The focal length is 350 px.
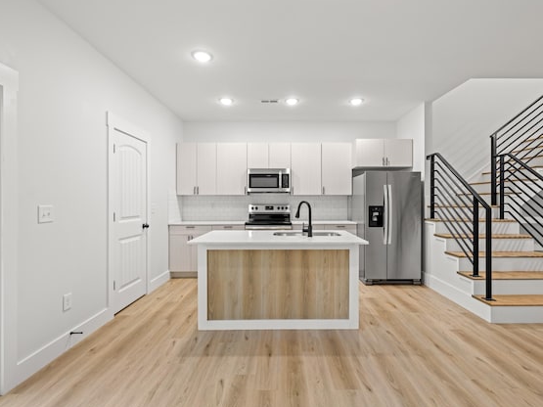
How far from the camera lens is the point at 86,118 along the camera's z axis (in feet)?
10.2

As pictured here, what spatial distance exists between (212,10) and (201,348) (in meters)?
2.60

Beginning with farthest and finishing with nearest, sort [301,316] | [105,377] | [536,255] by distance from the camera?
1. [536,255]
2. [301,316]
3. [105,377]

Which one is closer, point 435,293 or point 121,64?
point 121,64

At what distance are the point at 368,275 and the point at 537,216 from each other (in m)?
2.91

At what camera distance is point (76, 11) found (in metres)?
2.63

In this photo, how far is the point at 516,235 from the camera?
4351mm

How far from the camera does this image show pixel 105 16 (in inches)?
106

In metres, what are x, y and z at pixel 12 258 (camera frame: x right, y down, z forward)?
(-1.62, 0.35, 2.22)

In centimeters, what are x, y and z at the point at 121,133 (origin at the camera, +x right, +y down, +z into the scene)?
(-160, -75, 380)

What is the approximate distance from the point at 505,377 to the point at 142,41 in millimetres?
3812

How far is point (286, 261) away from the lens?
3239 millimetres

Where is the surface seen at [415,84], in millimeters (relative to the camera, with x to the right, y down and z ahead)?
(1730, -1427, 4202)

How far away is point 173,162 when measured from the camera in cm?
575

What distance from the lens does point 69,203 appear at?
2.88 m

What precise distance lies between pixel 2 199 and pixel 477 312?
4165mm

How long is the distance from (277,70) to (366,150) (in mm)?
2426

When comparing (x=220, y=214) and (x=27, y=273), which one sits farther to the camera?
(x=220, y=214)

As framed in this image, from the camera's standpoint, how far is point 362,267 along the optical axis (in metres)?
5.29

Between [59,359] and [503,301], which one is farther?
[503,301]

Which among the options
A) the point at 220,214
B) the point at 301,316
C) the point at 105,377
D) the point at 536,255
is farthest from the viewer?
the point at 220,214

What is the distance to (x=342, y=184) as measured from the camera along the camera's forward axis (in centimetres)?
591

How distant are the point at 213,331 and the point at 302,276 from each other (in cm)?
96
